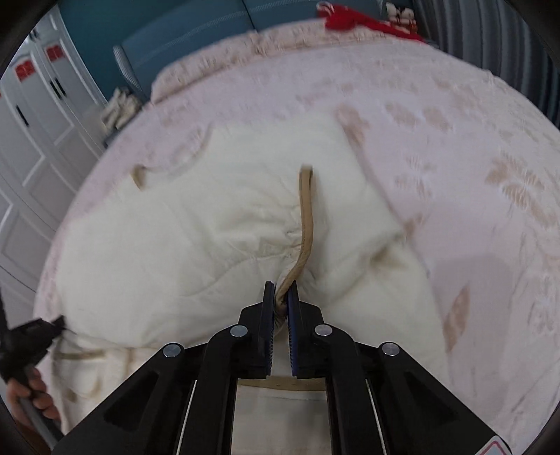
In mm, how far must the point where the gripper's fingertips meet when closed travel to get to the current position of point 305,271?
20

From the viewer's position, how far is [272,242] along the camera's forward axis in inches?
6.25

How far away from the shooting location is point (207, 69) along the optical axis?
0.833 meters

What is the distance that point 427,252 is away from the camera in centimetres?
14.5

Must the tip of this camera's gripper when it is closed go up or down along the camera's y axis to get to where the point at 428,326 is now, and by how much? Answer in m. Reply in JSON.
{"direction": "down", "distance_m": 0.018}

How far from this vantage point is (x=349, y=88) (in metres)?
0.344

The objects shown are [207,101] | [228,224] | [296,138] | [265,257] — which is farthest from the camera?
[207,101]

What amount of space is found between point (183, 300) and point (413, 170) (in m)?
0.253

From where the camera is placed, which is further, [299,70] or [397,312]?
[299,70]

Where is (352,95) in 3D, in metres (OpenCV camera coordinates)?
(0.130, -0.255, 0.322)

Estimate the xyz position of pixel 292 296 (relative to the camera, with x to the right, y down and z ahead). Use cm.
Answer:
(0.5, 3.0, 10.4)

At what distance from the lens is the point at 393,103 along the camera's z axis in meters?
0.281

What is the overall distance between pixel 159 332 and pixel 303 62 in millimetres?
800

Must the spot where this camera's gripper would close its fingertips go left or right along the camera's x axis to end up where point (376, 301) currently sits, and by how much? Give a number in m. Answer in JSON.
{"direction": "right", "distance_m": 0.055}

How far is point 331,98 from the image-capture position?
1.077 ft

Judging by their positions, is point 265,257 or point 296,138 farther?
point 296,138

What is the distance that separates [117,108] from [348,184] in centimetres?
182.8

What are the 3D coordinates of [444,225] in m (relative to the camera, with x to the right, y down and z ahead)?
(0.143, -0.008, 0.151)

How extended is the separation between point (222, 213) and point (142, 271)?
0.105 metres

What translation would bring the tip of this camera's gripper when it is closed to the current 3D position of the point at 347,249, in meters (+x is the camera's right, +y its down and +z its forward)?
(0.040, -0.028, 0.000)

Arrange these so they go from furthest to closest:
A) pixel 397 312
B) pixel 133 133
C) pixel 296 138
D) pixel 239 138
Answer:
pixel 133 133 → pixel 239 138 → pixel 296 138 → pixel 397 312

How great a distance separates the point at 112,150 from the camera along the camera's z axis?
2.218 feet

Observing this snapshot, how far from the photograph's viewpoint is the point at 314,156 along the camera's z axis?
0.590 feet

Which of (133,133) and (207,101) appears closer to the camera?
(207,101)

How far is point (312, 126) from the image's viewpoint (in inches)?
8.27

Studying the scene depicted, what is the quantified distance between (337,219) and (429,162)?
6.17 inches

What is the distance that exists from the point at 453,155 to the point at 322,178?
188mm
